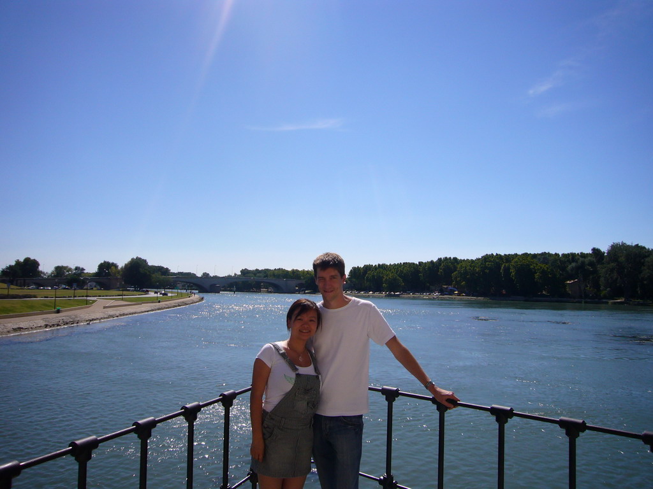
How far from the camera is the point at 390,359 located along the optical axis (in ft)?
82.9

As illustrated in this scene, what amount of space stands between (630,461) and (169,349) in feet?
80.8

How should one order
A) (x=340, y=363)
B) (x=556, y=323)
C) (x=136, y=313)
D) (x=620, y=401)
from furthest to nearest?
(x=136, y=313), (x=556, y=323), (x=620, y=401), (x=340, y=363)

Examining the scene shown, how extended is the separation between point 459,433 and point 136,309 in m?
56.2

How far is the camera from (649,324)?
4784 centimetres

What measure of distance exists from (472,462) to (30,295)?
65.5 meters

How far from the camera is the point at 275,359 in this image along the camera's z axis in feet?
10.8

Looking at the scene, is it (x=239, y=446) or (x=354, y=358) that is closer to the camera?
(x=354, y=358)

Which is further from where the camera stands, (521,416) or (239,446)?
(239,446)

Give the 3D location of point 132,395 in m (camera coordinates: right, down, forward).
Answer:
(-7.35, 5.74, 17.19)

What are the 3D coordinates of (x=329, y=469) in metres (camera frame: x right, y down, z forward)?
(0.02, 1.67, 3.35)

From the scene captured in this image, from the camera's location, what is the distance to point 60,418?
14.4 metres

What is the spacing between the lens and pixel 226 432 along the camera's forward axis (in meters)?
4.07

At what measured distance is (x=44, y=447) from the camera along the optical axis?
39.6 ft

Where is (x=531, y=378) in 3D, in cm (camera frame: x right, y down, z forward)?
(954, 625, 2112)

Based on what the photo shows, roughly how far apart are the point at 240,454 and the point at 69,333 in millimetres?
30847

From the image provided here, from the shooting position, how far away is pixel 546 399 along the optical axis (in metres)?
17.5

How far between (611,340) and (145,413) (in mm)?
34075

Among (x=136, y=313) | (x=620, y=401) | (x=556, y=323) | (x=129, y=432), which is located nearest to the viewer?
(x=129, y=432)

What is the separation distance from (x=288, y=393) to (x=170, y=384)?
17.7 meters

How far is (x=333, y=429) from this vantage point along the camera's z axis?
333 centimetres

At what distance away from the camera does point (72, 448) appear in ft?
7.92

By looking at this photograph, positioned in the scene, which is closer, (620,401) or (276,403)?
(276,403)
